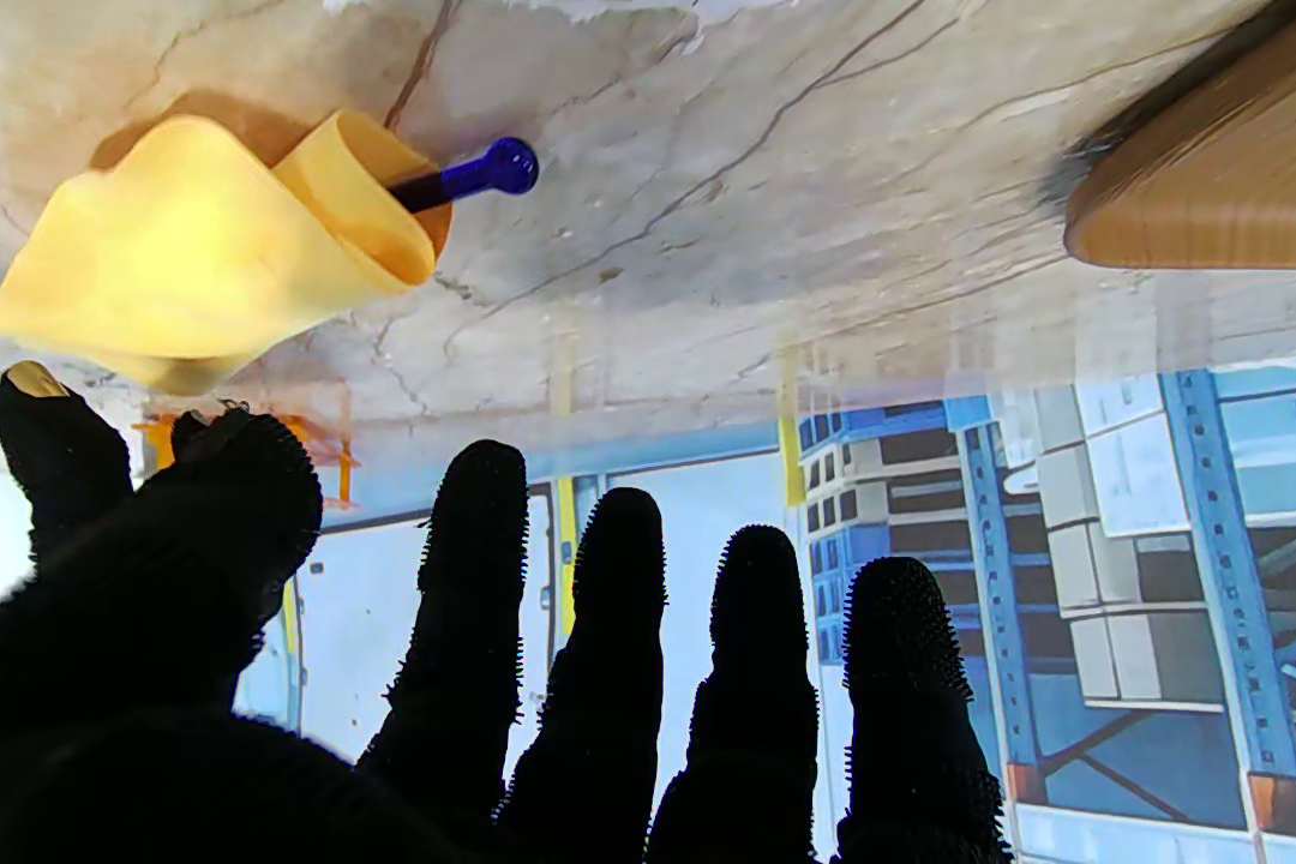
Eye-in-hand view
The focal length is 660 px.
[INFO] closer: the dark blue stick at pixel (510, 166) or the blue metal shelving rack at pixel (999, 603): the dark blue stick
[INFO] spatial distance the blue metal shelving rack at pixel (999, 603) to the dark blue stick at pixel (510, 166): 15.4 inches
